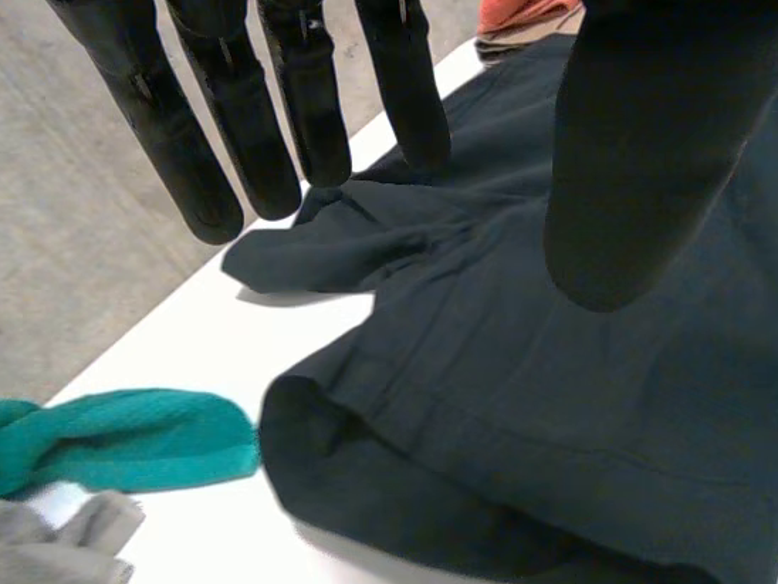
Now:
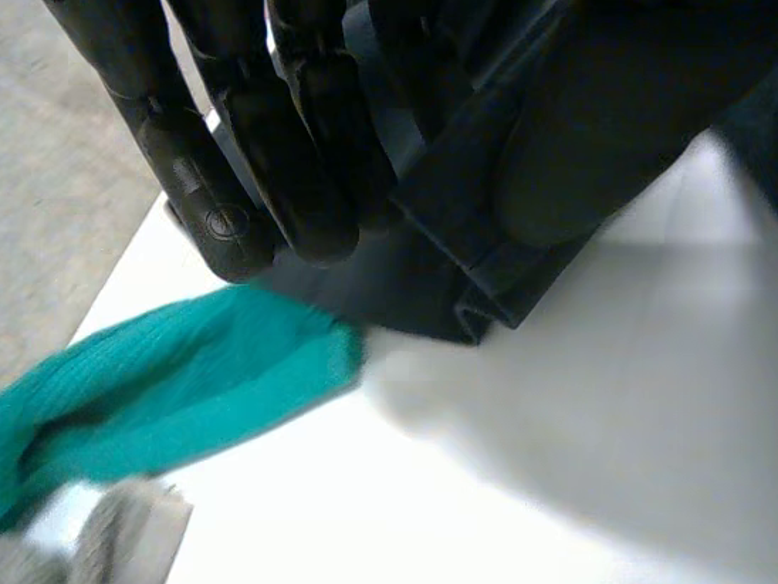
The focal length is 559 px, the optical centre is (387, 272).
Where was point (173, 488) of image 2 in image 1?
[138, 503]
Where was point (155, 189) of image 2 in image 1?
[184, 276]
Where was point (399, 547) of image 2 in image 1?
[239, 559]
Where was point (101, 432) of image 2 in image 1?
[101, 455]
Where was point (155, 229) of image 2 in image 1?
[174, 310]
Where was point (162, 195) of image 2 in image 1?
[187, 282]
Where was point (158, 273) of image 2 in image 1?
[166, 350]
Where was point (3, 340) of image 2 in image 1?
[36, 357]
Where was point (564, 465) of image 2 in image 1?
[314, 539]
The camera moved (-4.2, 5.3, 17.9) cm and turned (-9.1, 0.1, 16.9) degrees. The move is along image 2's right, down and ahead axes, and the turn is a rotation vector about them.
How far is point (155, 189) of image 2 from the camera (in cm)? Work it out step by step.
In image 1: (184, 276)
Lens distortion: small
Without the rotation = (184, 276) rotated by (9.1, -0.1, -16.9) degrees = (179, 247)
Disparity in y = 247 - 189 = 58 px
Pixels from centre = 247 - 272 = -25 px
Depth = (focal length · move down - pixels from centre · move ahead) / disparity = (559 · 5.3 - (-25) · 17.9) / 58 = (2962.7 - (-447.5)) / 58 = 3410.2 / 58 = 58.8 cm
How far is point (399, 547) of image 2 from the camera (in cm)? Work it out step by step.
In image 1: (239, 559)
Lens distortion: small
Without the rotation = (239, 559) rotated by (9.1, -0.1, -16.9) degrees = (319, 483)
Disparity in x = 319 - 399 = -80 px
Pixels from centre = 319 - 387 = -68 px
Depth = (focal length · move right - pixels from centre · move ahead) / disparity = (559 · (-4.2) - (-68) · 17.9) / (-80) = (-2347.8 - (-1217.2)) / (-80) = -1130.6 / (-80) = 14.1 cm
